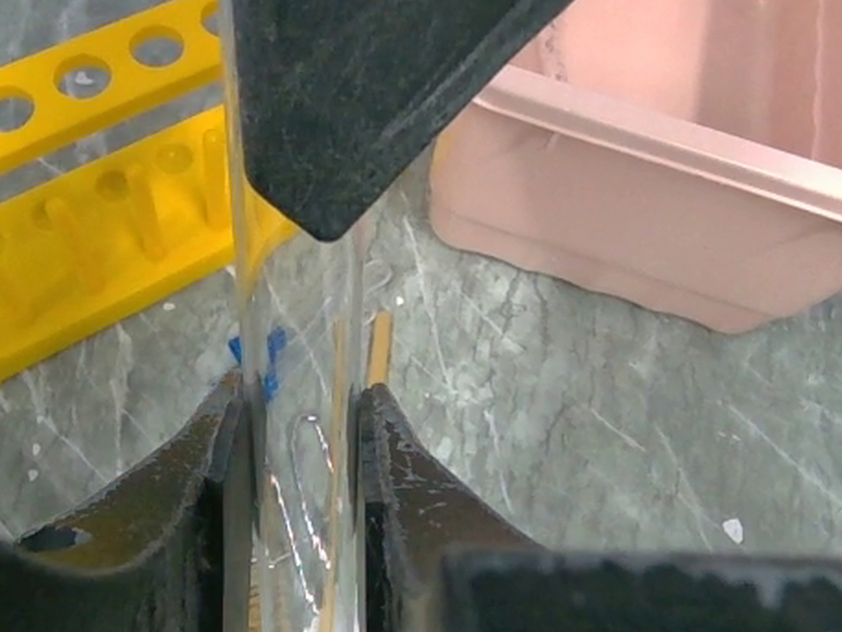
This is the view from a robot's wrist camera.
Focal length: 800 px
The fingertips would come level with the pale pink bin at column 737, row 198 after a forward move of 12.2 cm.
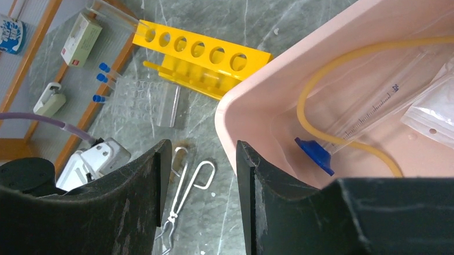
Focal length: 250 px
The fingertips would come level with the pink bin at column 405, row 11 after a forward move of 11.2 cm.
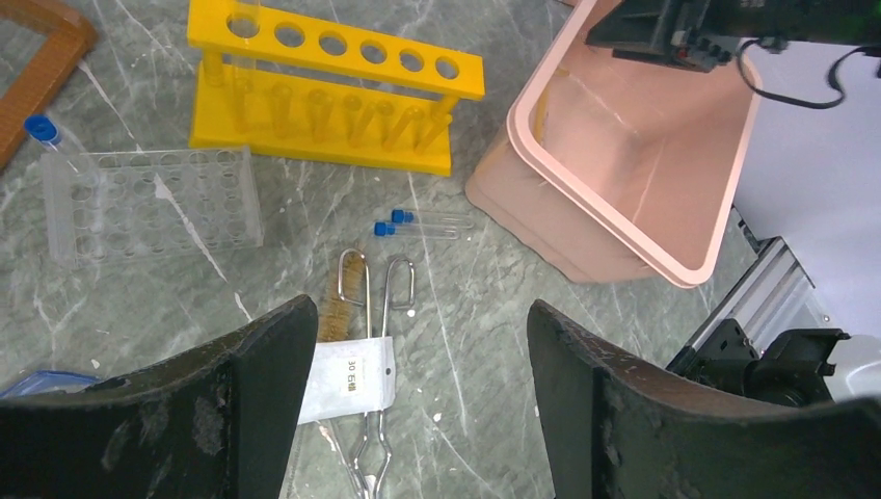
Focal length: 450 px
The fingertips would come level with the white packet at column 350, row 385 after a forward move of 6.1 cm.
